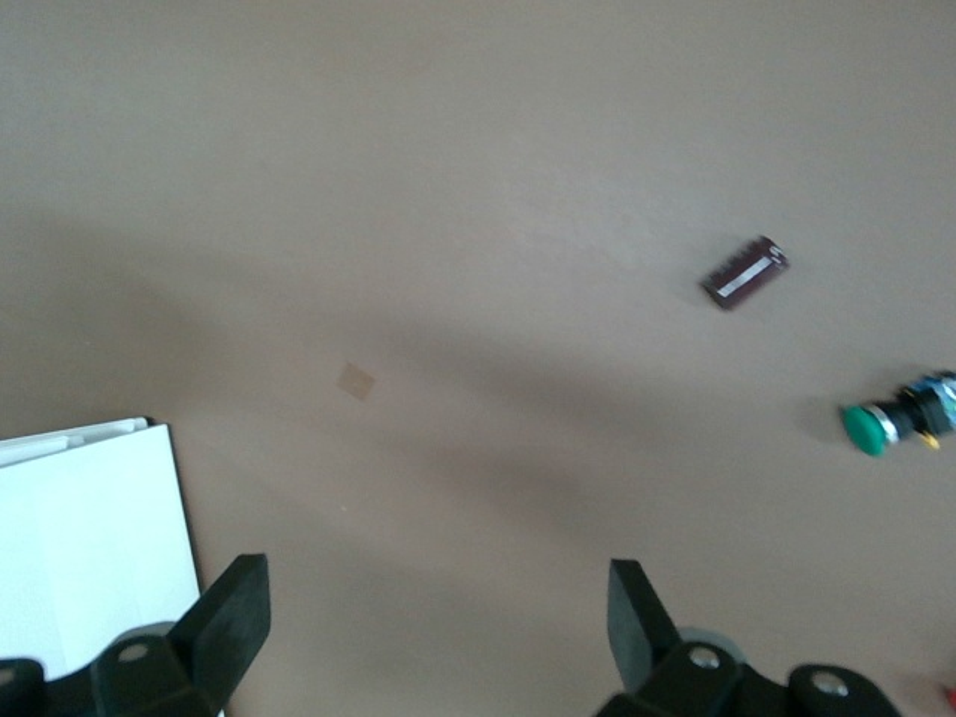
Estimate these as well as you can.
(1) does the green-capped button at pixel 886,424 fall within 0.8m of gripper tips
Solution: yes
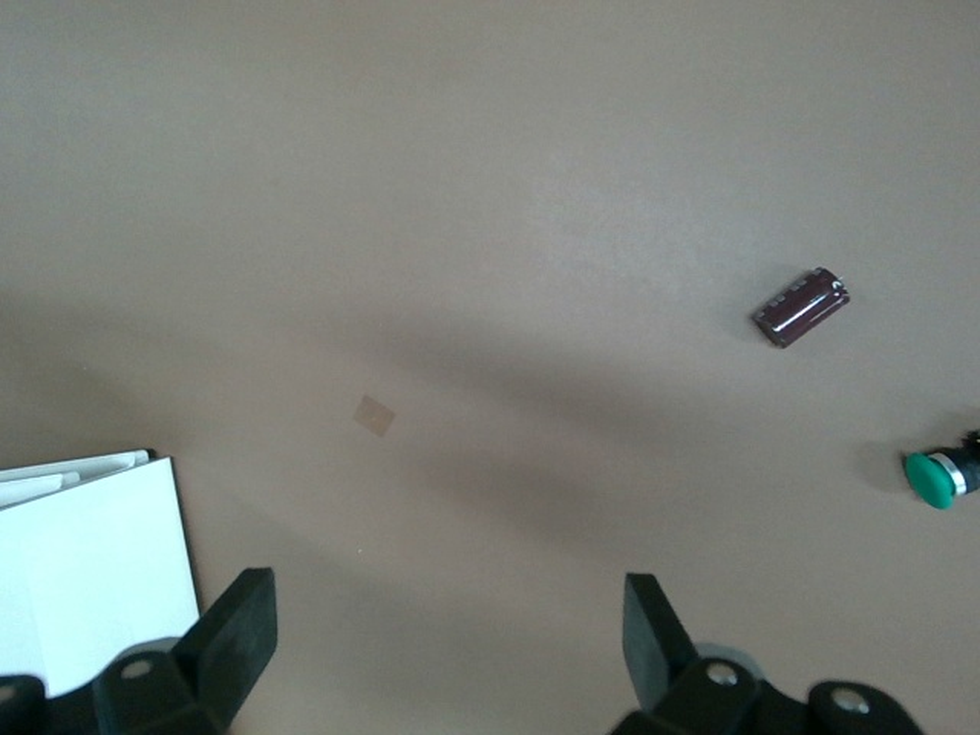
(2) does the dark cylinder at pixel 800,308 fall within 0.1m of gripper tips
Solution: no
